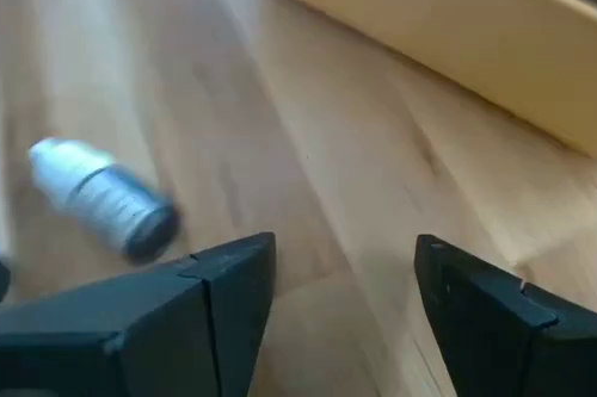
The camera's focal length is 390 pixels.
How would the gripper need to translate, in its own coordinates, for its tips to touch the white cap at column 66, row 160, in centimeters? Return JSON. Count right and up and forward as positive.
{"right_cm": -8.3, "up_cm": 2.3, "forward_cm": 1.1}
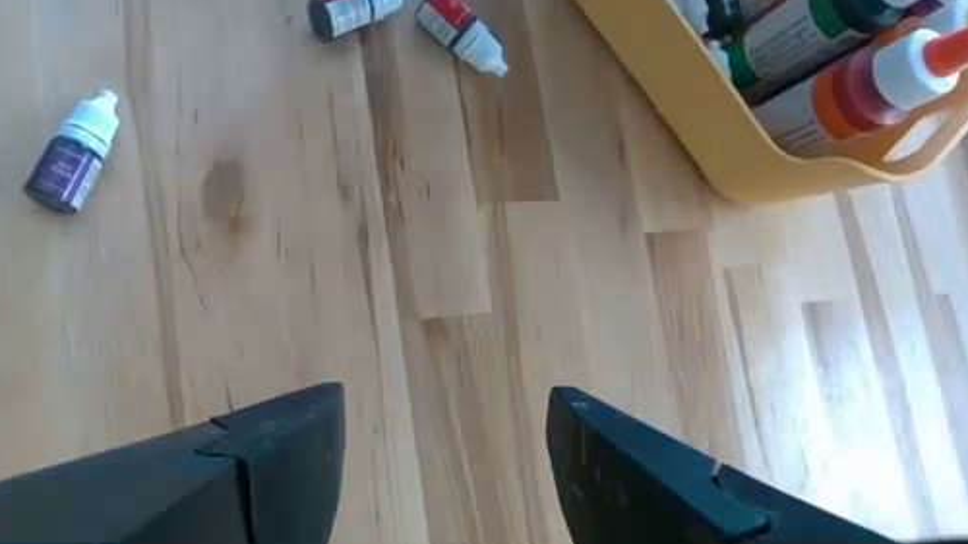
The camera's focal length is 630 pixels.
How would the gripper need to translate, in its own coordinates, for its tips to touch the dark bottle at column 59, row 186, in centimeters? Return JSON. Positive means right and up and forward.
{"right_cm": -12.8, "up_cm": 1.8, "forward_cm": 12.2}
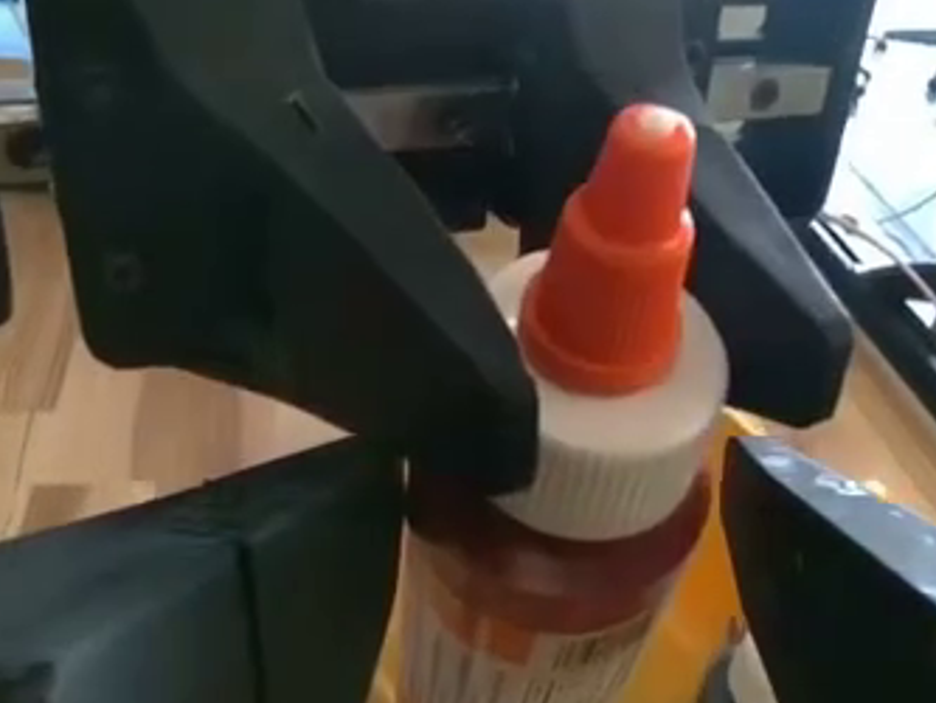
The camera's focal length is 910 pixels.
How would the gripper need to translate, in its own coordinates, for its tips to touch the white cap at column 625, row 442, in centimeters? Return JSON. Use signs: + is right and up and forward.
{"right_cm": 0.2, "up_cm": 1.7, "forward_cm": -2.4}
